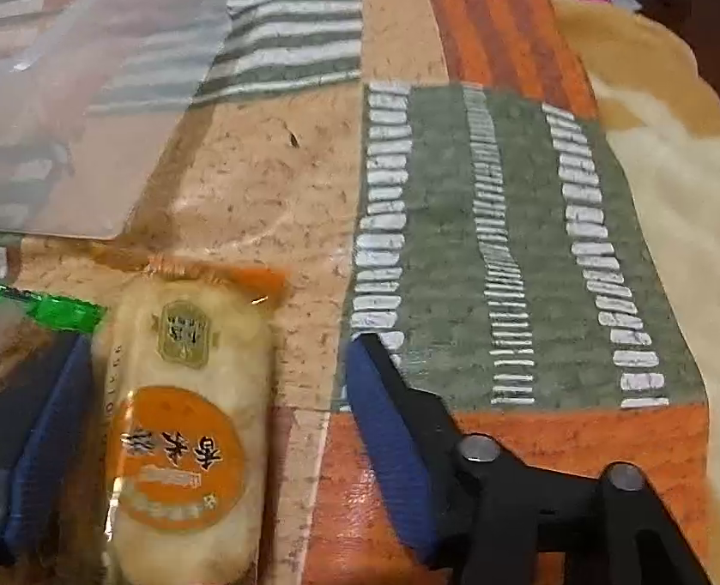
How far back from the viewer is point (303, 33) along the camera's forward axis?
220mm

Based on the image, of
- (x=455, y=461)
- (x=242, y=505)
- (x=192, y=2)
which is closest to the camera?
(x=455, y=461)

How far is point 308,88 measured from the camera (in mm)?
195

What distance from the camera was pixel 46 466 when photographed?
0.07 metres

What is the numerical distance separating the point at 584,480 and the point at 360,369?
0.171 ft

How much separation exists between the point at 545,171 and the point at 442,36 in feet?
0.27

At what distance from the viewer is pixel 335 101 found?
0.19 meters

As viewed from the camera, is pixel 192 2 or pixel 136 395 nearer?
pixel 136 395

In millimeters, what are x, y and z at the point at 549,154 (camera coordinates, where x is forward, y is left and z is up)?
(177, -70, 45)

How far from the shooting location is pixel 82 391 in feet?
0.31

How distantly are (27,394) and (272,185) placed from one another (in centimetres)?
11.4

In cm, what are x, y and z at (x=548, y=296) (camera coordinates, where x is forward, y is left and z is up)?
(14.6, -5.4, -0.3)

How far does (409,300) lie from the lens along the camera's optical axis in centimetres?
14.5

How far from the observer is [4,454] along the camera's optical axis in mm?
65

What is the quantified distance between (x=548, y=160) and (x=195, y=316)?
13.0 centimetres

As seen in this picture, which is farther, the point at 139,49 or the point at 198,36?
the point at 198,36

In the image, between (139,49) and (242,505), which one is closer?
(242,505)

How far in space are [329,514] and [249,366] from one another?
3.9 cm

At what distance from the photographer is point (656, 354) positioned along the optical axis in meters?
0.13

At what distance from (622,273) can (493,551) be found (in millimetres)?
116

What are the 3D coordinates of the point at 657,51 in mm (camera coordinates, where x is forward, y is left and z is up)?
(230, -168, 114)

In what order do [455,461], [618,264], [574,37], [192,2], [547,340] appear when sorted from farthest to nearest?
[574,37] → [192,2] → [618,264] → [547,340] → [455,461]

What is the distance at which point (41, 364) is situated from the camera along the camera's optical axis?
8.7 centimetres
